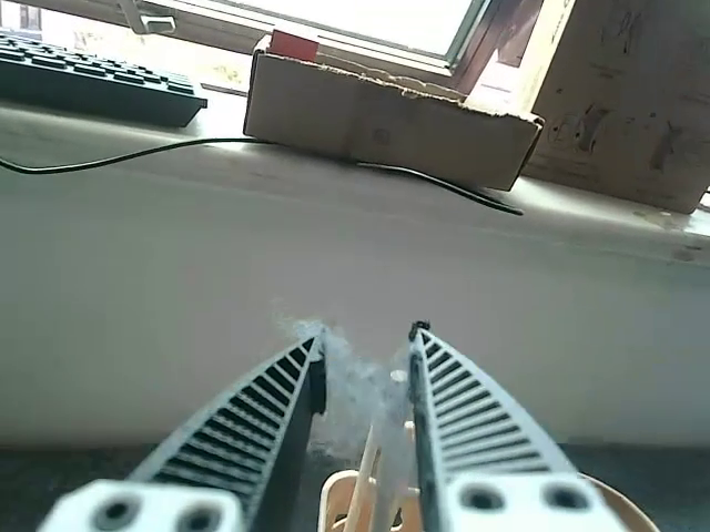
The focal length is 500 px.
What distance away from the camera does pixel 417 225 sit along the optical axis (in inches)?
14.50

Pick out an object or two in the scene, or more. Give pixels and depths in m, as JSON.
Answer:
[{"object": "dark keyboard", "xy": [89, 83], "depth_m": 0.274}, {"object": "brown cardboard box", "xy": [389, 122], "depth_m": 0.309}]

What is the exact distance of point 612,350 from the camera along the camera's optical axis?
485 mm

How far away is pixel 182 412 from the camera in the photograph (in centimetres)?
41.4

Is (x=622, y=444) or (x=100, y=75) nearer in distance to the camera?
(x=100, y=75)

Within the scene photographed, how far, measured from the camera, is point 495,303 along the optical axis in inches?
16.76

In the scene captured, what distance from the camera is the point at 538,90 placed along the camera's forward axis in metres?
0.40

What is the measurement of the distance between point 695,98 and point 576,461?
1.194 ft

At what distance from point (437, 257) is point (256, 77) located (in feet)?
0.62

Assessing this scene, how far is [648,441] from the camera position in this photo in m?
0.57

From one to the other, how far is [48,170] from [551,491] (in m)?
0.27

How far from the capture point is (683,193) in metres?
0.45

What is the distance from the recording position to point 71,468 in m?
0.39

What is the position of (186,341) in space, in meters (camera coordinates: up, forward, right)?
(-0.058, 0.383, -0.128)

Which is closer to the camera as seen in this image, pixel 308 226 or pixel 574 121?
pixel 308 226

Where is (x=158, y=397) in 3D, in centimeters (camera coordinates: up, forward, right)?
(-10.5, 40.2, -15.8)

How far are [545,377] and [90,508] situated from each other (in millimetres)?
474

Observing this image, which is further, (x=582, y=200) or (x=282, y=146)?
(x=582, y=200)
